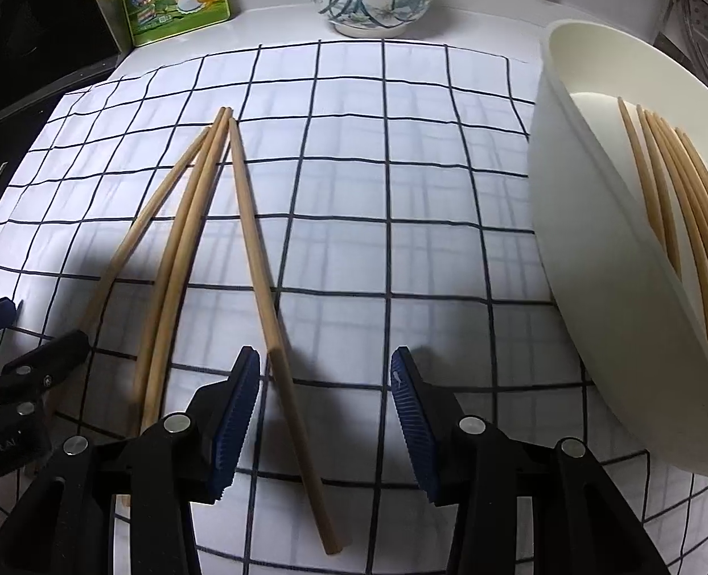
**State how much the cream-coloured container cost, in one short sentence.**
I can't tell its price from the photo.

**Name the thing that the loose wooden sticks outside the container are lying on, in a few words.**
A white checkered cloth

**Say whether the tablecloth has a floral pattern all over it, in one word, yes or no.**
No

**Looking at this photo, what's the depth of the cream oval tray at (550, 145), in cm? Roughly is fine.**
approximately 11 centimeters

